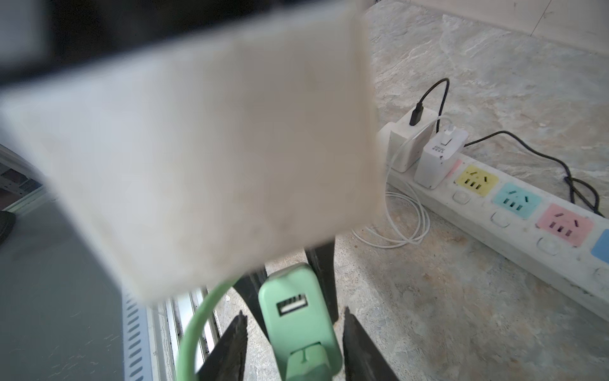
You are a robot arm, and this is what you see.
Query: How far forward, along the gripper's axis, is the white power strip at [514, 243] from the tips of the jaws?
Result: That'd be 4.7 in.
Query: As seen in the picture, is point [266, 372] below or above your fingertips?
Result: Point [266, 372] appears below the fingertips in the picture.
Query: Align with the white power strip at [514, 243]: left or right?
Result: Should be right.
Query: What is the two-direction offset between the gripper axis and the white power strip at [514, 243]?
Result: Shift 9.3 in to the right and 1.9 in down.
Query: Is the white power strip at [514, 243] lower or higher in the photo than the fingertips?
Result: The white power strip at [514, 243] is higher in the photo.
